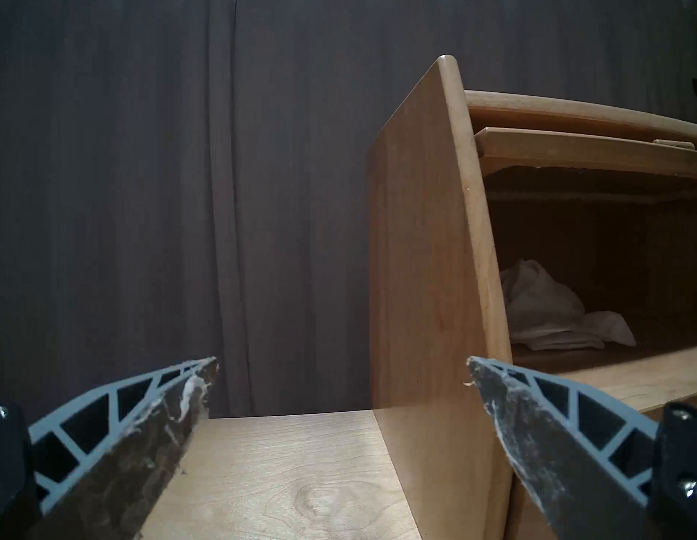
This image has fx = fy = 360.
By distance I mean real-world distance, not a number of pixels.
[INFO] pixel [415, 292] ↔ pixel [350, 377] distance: 32.3 inches
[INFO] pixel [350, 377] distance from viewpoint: 41.7 inches
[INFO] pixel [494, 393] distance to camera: 3.7 inches
